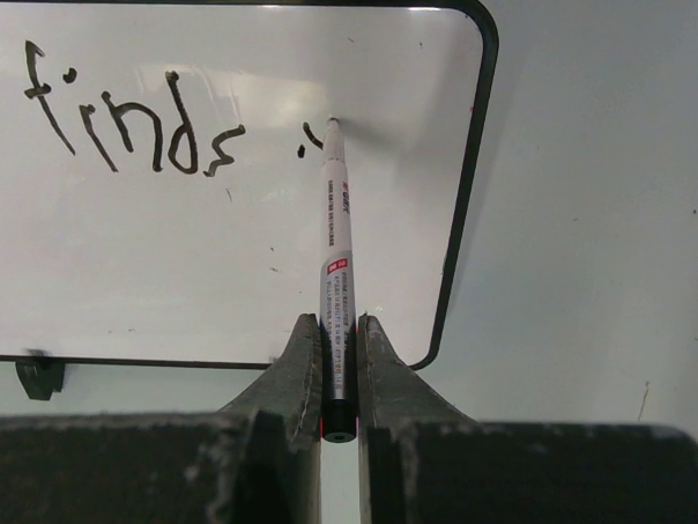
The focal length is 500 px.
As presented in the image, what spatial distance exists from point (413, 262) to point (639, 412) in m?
0.186

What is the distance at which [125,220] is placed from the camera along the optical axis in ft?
0.792

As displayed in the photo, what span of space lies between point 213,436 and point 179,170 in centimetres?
20.9

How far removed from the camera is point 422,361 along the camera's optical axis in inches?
12.05

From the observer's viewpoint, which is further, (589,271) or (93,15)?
(589,271)

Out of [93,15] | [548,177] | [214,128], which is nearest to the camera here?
[93,15]

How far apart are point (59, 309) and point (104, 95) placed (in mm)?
139

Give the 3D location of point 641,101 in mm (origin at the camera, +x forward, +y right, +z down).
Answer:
(347, 205, -112)

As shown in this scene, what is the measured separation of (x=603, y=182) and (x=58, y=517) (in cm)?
36.9

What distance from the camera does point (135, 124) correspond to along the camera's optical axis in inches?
8.28

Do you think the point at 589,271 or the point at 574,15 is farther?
the point at 574,15

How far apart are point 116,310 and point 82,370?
77 mm

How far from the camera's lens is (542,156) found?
34.2 centimetres

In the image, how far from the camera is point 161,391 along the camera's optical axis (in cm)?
32.2

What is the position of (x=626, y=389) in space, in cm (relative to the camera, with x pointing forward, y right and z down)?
(31.4, 17.7, 8.1)

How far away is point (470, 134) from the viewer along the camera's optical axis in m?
0.213

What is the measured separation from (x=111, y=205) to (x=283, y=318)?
107 mm

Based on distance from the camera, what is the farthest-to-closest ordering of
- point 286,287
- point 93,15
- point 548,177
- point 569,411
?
point 548,177 > point 569,411 > point 286,287 > point 93,15

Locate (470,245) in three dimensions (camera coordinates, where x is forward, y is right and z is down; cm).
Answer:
(33.3, 8.1, -1.1)

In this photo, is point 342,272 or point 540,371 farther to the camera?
point 540,371

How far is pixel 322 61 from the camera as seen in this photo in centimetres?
19.5

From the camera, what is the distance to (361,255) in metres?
0.254

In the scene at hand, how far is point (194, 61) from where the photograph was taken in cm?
19.4
